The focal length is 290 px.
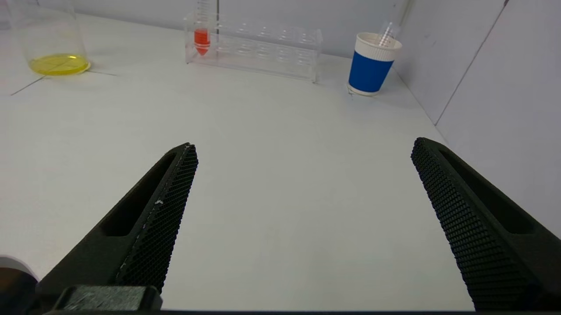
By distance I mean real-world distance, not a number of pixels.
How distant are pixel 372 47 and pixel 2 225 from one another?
48.9 cm

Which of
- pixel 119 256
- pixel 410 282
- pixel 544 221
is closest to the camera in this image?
pixel 119 256

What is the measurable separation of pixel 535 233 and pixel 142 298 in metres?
0.10

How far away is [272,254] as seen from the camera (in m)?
0.24

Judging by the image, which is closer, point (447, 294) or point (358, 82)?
point (447, 294)

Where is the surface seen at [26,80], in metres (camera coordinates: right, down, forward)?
(-0.351, -0.111, 0.389)

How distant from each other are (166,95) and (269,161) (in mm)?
195

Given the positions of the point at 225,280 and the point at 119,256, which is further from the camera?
the point at 225,280

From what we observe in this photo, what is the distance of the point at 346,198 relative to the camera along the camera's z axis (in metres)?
0.30

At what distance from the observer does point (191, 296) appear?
7.98 inches

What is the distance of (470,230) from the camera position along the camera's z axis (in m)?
0.09

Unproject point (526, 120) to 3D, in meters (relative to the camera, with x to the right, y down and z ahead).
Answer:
(0.262, -0.043, 0.304)

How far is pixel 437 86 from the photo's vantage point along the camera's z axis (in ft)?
1.56

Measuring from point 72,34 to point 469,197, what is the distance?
51.4 cm

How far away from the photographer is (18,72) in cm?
39.9

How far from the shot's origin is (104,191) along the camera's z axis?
0.26 metres

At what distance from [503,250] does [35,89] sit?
0.50 m

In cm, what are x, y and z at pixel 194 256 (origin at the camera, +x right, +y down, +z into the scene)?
(-7.1, 7.6, 22.7)

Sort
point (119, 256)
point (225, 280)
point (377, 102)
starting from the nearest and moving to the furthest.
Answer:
point (119, 256), point (225, 280), point (377, 102)

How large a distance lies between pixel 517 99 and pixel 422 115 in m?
0.17

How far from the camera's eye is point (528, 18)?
0.32 metres

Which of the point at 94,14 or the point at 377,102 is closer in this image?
the point at 377,102

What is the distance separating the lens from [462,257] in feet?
0.30
